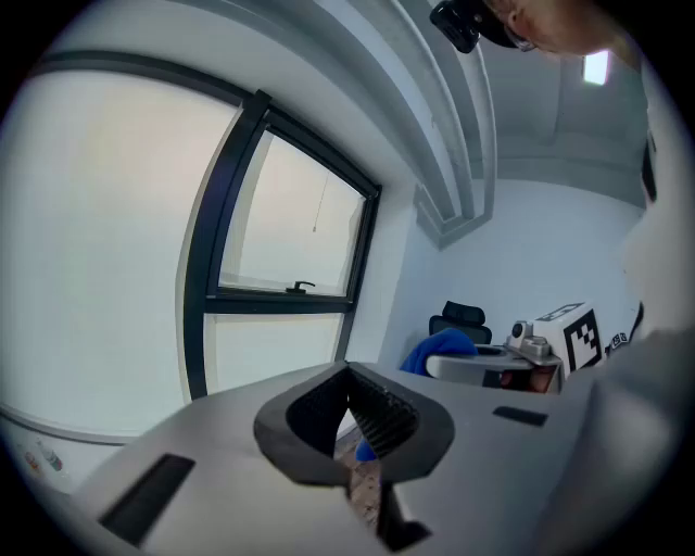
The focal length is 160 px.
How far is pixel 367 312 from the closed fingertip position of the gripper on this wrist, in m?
0.97

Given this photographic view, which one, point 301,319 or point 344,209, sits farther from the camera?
point 344,209

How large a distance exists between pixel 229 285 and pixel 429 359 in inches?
28.92

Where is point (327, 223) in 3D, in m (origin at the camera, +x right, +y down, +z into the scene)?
(-0.109, -0.332, 0.924)

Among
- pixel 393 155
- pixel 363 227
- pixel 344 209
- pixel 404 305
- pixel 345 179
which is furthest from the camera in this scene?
pixel 404 305

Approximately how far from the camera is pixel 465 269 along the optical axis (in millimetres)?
1560

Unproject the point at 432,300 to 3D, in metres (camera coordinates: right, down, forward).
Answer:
(0.995, 0.236, 1.745)

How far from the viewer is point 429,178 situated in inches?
43.31

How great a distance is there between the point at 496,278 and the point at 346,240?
159.8 centimetres

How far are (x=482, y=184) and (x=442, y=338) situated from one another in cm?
215.2

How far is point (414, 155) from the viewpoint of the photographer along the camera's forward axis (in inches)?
32.91

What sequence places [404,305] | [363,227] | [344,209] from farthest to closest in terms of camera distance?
[404,305], [363,227], [344,209]

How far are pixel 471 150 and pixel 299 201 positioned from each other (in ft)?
5.71

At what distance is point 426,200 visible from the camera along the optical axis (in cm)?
124.9

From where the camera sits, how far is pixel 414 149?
0.82 metres

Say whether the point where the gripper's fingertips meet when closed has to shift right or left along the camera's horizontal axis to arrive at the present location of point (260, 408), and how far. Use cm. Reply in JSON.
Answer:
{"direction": "left", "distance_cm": 4.3}

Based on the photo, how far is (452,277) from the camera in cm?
164.2

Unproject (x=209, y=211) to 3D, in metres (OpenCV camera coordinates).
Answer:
(-0.449, -0.226, 0.421)

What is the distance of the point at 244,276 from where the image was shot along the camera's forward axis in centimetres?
65.5

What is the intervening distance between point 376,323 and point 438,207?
4.575 feet

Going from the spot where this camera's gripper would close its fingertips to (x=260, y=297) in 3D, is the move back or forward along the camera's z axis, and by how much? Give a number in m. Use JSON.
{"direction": "forward", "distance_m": 0.535}

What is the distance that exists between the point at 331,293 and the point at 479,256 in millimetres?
1622

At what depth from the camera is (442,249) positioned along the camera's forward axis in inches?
68.23

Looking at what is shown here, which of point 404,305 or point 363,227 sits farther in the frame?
point 404,305

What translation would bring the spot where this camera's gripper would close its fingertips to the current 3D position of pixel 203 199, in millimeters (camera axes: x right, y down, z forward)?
(-469, -315, 288)

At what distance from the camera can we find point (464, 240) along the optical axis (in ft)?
5.21

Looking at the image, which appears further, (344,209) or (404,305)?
(404,305)
